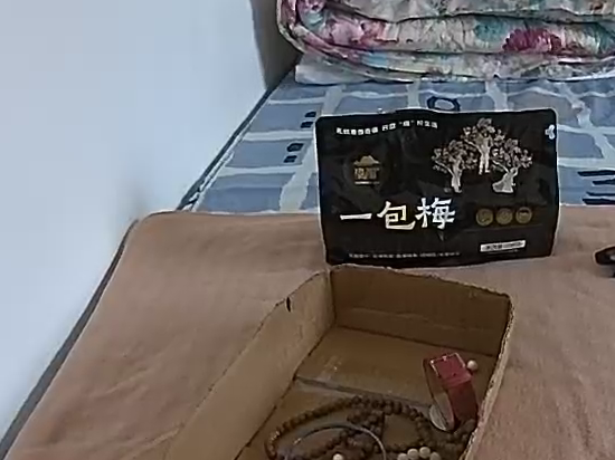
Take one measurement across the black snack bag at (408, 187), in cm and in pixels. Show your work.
Physical span ≈ 23.3 cm
Edge pixels: (319, 189), (557, 184)
Span in pixels = sqrt((557 - 319)^2 + (189 - 184)^2) = 238 px
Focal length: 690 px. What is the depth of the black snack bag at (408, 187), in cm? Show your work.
Depth = focal length * physical span / span in pixels = 690 * 23.3 / 238 = 67.6 cm
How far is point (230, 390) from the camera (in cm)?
46.9
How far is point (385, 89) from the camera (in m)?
1.256
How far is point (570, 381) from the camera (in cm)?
53.3
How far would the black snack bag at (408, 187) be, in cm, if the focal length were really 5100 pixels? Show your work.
Depth = focal length * physical span / span in pixels = 5100 * 23.3 / 238 = 499.3 cm
